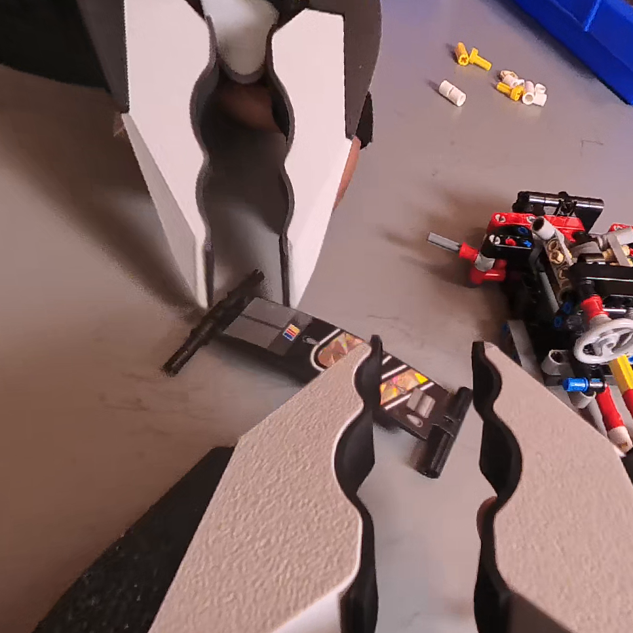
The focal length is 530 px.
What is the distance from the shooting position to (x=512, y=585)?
0.062 meters

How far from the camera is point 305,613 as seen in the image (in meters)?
0.063

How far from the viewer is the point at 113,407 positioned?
0.191m

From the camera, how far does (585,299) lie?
176mm

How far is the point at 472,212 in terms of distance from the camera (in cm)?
28.0

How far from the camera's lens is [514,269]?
0.766ft

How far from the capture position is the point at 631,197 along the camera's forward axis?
308 millimetres

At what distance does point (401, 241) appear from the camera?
259 millimetres
